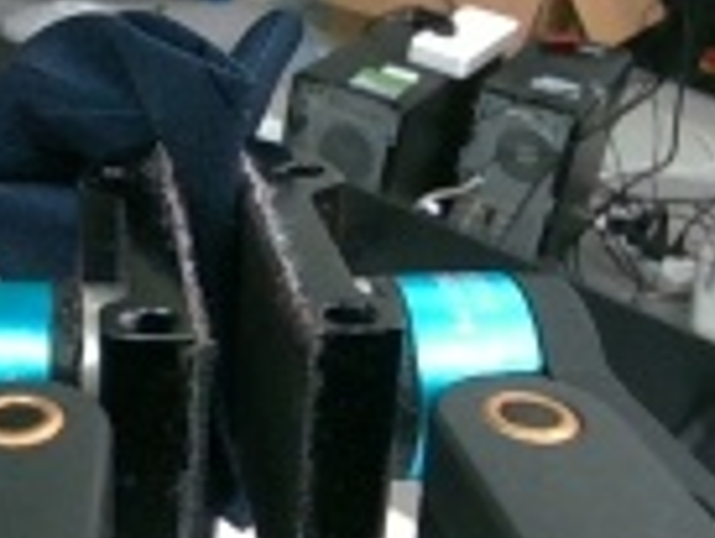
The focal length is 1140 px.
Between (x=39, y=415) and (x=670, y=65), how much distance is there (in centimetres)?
289.4

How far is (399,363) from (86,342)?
22mm

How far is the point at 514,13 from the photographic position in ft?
8.092

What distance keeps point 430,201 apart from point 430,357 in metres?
1.563

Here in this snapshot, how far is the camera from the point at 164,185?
0.320 feet

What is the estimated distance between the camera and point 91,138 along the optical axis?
10.3 centimetres

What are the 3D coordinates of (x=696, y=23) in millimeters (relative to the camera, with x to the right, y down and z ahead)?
(736, -557, 2763)

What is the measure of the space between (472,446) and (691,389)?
13.5 centimetres

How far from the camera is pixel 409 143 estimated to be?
1.599m

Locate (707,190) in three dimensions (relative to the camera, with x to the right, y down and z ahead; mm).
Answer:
(625, -151, 2311)

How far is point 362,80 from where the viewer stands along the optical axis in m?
1.577

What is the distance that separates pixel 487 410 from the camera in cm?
7.4

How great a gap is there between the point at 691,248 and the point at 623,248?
105mm

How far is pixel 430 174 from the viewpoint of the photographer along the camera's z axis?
1.695 metres

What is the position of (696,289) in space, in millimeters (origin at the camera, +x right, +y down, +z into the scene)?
(501, 28, 1918)

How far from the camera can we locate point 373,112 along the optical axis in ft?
5.042

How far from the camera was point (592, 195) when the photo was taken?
1887 millimetres
